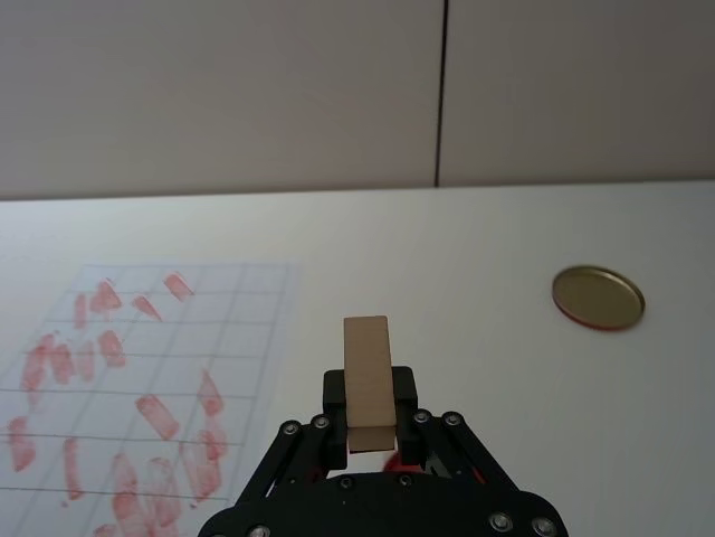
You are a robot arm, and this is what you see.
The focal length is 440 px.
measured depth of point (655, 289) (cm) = 35.1
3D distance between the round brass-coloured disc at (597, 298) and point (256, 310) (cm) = 27.1
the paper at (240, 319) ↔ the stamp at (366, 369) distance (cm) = 21.7
